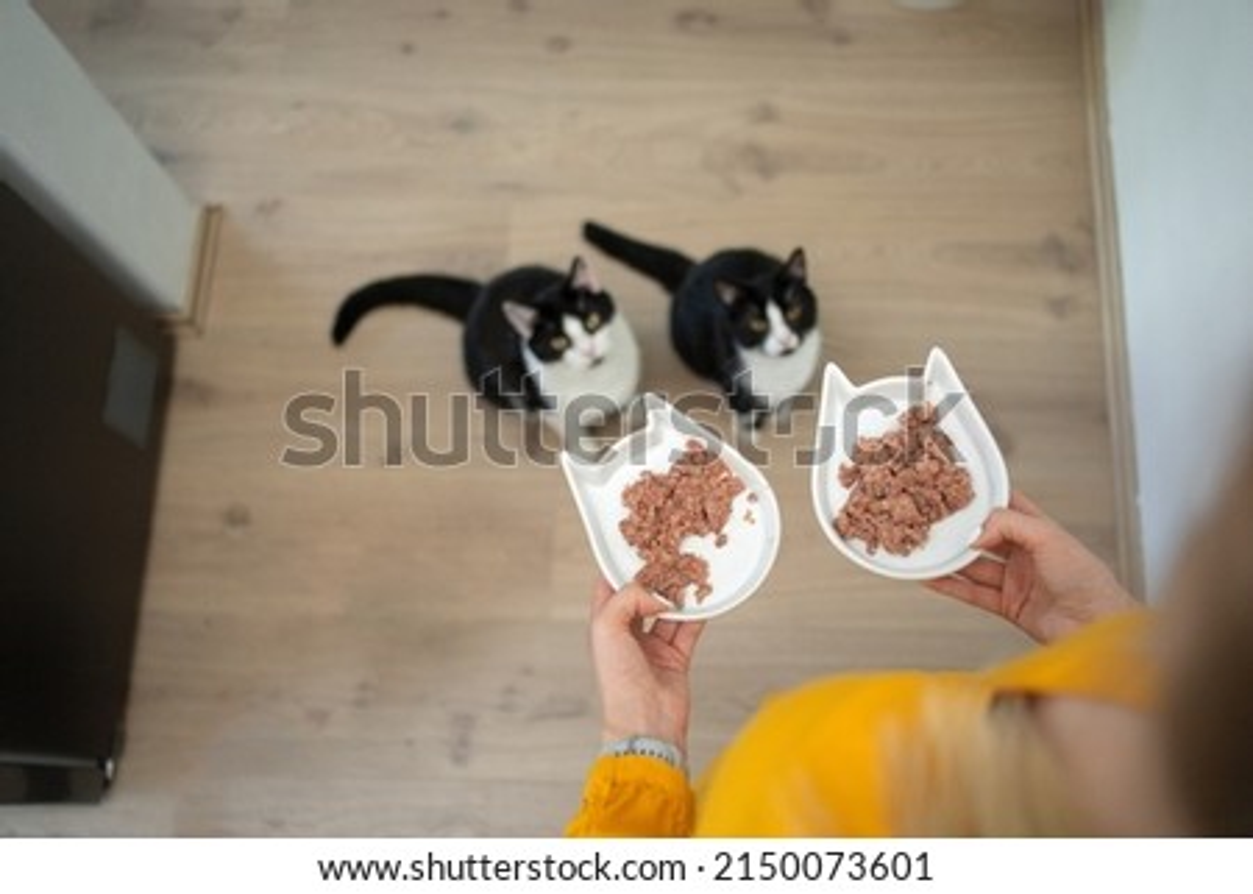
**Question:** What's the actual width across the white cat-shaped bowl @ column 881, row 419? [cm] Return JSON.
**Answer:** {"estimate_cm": 15.5}

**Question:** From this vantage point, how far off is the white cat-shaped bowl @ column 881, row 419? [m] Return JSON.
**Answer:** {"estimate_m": 1.077}

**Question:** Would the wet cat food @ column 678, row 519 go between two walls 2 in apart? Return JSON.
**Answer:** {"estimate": false}

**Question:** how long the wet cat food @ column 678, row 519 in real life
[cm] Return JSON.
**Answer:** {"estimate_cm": 12.5}

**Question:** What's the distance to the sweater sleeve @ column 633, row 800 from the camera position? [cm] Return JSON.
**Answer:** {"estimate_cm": 87.5}

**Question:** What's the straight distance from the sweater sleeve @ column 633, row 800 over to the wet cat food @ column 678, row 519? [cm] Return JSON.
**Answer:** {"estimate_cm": 25.7}

